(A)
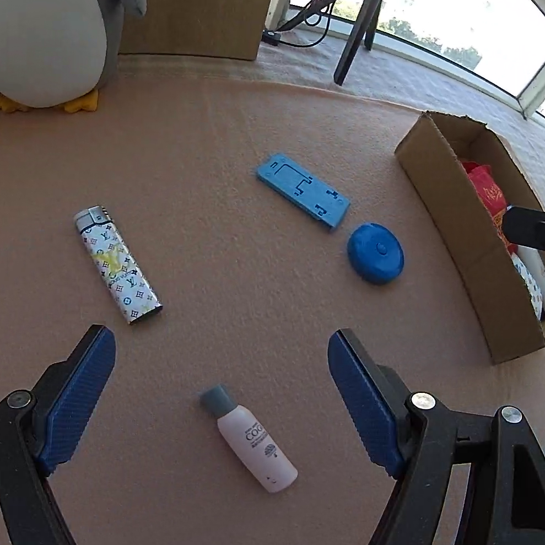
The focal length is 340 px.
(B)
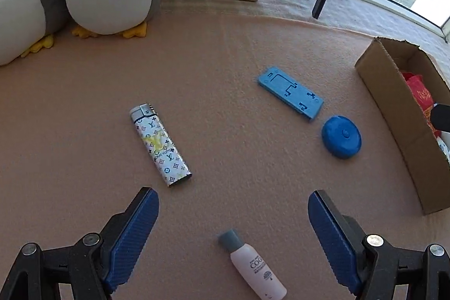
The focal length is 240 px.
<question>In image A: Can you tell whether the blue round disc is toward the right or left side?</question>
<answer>Right.</answer>
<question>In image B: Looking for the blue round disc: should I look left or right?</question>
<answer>Right.</answer>
